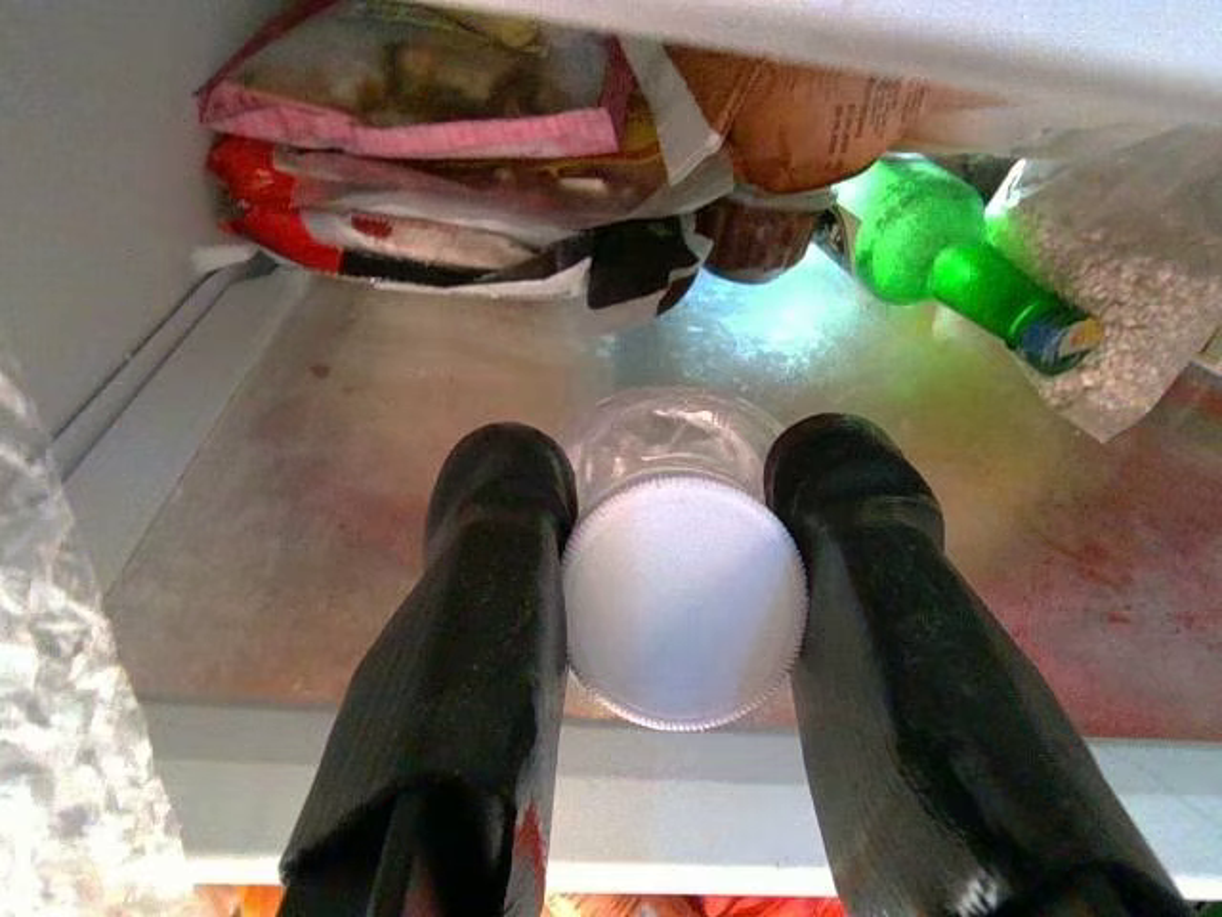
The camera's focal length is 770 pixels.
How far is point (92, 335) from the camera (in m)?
0.234
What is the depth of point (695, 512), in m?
0.084
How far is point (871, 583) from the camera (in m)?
0.072
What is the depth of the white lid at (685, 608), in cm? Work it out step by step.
Real size ≈ 2.7 cm
Edge pixels: (685, 476), (685, 728)
Size in the image = 728 - 476 = 252 px
Depth = focal length × real size / size in the image = 770 × 2.7 / 252 = 8.2 cm
